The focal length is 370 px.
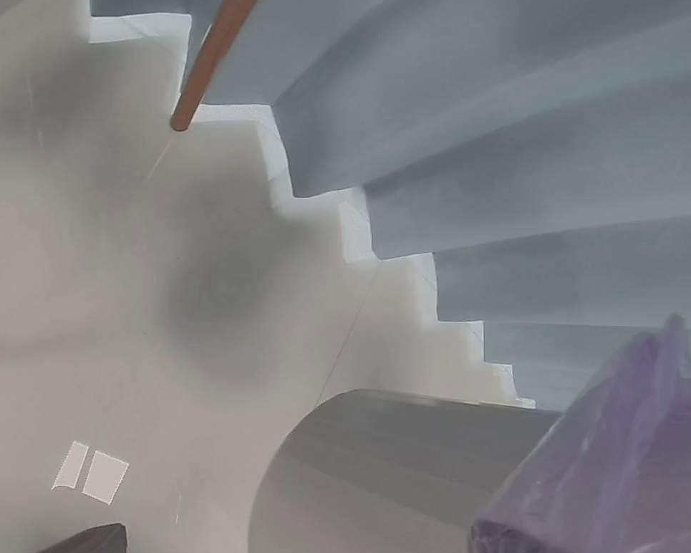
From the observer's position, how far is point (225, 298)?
1.645 feet

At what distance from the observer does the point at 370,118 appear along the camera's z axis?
417 millimetres

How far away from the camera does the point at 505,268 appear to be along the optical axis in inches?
24.23

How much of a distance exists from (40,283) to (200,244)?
0.705 ft

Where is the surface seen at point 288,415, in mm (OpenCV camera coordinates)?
(-86, 212, 535)

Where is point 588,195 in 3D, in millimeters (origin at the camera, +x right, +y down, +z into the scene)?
(258, -94, 368)

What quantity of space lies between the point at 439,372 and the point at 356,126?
53.2cm

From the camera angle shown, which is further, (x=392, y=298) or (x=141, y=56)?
(x=392, y=298)

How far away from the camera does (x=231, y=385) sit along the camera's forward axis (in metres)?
0.49

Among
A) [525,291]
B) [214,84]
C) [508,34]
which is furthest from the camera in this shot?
[525,291]

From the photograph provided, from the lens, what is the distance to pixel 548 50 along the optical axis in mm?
262

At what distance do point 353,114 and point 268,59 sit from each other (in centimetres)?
12.9

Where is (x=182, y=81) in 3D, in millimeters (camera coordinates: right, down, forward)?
(-231, -301, 500)

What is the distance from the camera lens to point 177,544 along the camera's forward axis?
39.0 centimetres

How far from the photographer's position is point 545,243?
557 millimetres

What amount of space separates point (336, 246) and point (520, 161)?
1.043 ft

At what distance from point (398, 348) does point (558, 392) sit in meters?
0.48

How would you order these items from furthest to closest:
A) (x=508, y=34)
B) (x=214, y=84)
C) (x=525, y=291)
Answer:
(x=525, y=291) → (x=214, y=84) → (x=508, y=34)

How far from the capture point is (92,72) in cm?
42.2

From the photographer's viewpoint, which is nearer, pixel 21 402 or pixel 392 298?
pixel 21 402

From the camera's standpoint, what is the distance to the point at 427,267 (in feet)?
2.46

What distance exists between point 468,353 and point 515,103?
24.24 inches

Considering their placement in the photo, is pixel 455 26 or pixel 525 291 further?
pixel 525 291
